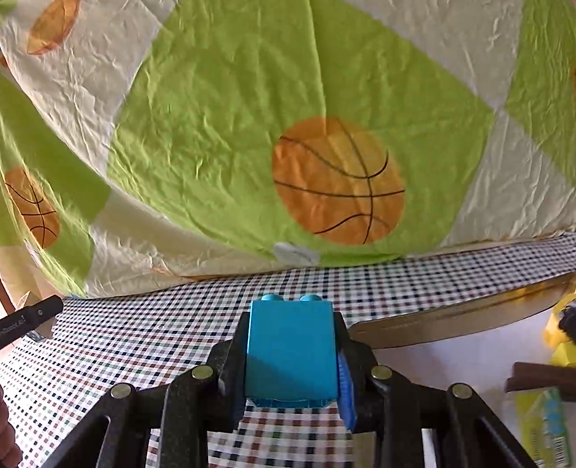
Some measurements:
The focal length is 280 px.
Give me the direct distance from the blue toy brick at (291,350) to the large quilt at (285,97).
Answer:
268 millimetres
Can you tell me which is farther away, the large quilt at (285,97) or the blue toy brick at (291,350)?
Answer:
the large quilt
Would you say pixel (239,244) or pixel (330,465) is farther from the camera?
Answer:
pixel (239,244)
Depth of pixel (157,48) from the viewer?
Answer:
252 millimetres
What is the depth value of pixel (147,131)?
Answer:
291 millimetres
